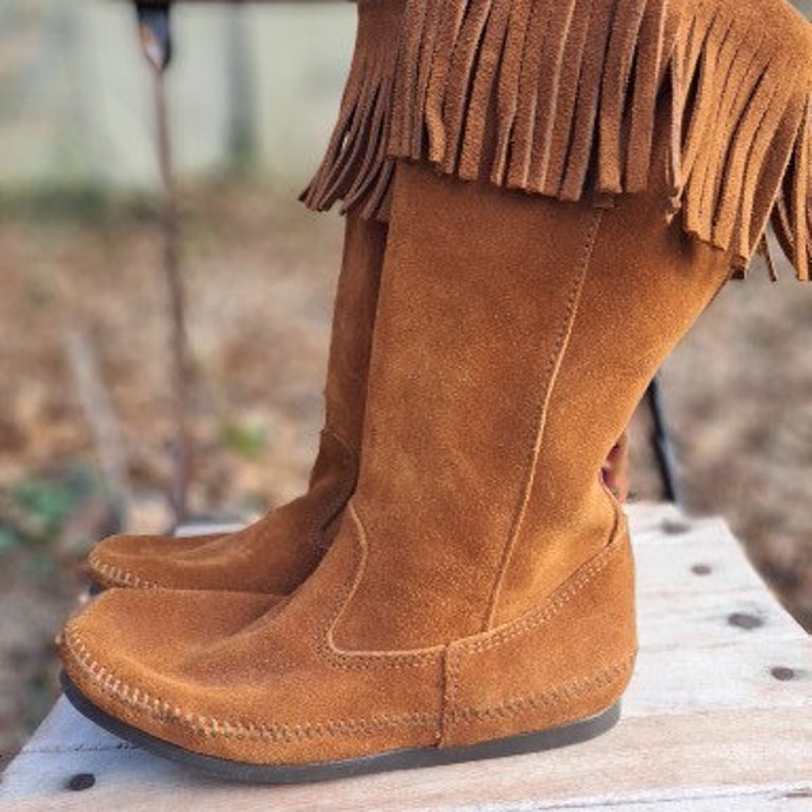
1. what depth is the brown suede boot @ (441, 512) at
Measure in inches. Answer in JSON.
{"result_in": 36.4}
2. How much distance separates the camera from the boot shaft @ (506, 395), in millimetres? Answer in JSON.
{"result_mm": 901}
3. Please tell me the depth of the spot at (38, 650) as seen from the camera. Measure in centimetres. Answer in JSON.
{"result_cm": 153.3}
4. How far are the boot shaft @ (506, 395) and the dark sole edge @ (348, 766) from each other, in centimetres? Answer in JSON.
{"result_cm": 19.2}
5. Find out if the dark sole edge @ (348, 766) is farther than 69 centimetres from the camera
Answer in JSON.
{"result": true}
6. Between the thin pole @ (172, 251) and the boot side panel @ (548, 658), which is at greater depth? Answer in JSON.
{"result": "thin pole"}
